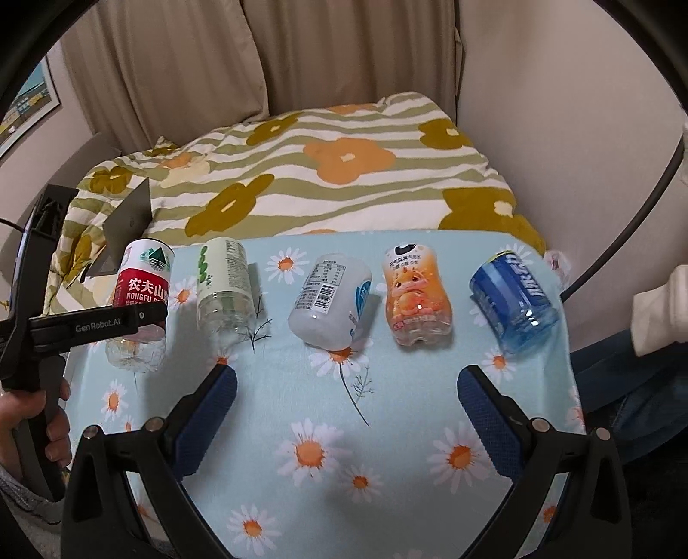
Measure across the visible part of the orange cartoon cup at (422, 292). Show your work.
True span ≈ 5.2 cm
Edges: (386, 300), (444, 288)
Span in the image = √((444 - 386)² + (300 - 288)²) = 59 px
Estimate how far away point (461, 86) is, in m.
0.93
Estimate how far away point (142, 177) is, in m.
0.82
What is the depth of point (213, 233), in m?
0.65
